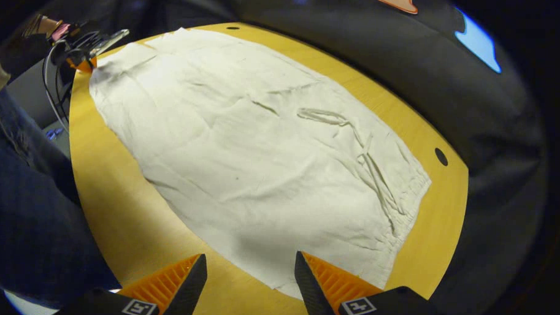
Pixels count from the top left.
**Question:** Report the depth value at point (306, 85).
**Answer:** Approximately 38.0 cm.

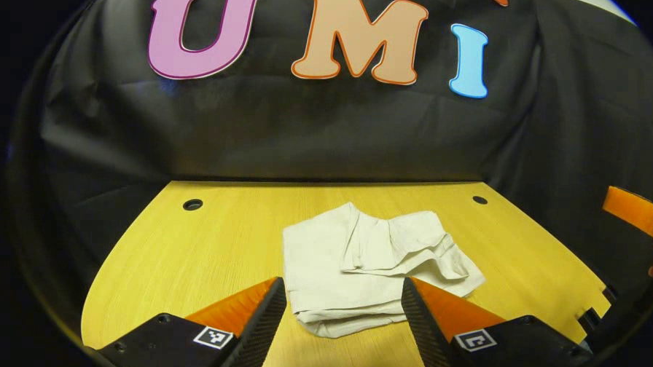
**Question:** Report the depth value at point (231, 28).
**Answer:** Approximately 35.7 cm.

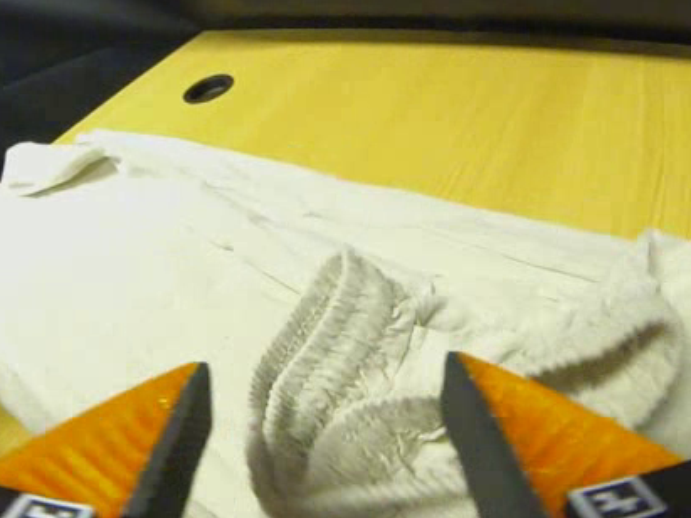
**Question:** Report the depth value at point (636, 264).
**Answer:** Approximately 24.0 cm.

